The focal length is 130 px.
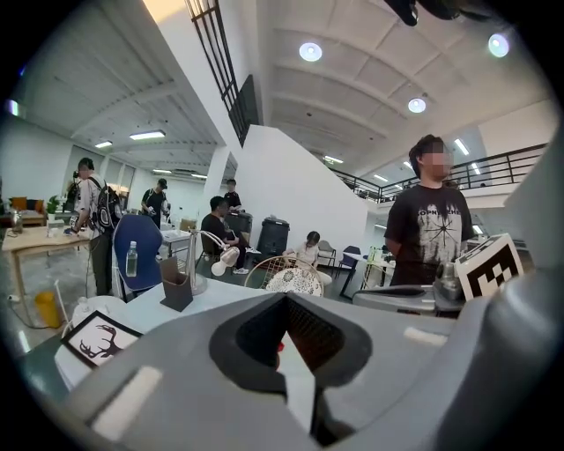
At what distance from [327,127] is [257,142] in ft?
12.175

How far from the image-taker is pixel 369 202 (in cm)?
489.4

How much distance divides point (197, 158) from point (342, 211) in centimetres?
465.3

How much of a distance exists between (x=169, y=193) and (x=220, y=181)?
419.1 cm

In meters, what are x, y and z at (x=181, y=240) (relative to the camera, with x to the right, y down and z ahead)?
(-1.514, 0.208, 1.684)

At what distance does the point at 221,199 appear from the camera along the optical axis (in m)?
1.684

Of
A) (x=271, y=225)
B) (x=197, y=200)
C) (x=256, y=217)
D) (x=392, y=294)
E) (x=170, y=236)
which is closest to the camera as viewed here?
(x=392, y=294)

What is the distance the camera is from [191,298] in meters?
0.384

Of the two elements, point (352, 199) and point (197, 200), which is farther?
point (197, 200)

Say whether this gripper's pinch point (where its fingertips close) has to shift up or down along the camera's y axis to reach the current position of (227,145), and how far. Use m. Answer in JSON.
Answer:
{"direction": "up", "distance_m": 1.697}

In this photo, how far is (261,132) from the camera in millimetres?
3160

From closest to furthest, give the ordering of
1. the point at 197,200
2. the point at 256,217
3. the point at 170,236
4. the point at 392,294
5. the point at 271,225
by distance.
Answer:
the point at 392,294, the point at 170,236, the point at 271,225, the point at 256,217, the point at 197,200

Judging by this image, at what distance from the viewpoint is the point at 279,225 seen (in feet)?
8.574

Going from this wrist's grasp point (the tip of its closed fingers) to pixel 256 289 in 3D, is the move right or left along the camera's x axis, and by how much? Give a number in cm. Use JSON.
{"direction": "left", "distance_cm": 13.3}

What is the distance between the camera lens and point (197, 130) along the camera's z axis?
2.170 m

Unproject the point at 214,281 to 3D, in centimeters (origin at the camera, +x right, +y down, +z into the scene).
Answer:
(-32.6, 25.9, 56.4)

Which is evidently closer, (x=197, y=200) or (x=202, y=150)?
(x=202, y=150)

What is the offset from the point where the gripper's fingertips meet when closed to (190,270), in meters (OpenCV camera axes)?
(-0.377, 0.122, 0.344)

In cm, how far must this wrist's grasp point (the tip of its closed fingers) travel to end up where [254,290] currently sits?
54.3

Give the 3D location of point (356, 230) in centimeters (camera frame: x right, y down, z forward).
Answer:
(202.1, 9.6, 342.2)

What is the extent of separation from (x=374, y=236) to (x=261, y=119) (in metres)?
7.285

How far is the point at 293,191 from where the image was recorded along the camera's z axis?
3204 millimetres

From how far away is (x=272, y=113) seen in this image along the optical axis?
4643 millimetres

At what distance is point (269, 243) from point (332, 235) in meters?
1.731

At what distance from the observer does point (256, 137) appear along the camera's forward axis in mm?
3152

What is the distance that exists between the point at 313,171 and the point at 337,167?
4.771m

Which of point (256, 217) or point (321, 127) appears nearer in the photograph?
point (256, 217)
